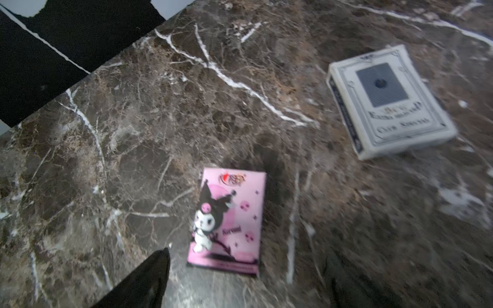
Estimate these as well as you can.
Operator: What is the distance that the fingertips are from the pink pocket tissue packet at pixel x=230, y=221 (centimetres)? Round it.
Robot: About 4 cm.
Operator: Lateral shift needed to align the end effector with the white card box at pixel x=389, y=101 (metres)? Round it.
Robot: 0.12 m right.
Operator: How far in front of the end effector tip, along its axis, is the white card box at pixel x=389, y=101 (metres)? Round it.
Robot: About 0.09 m.
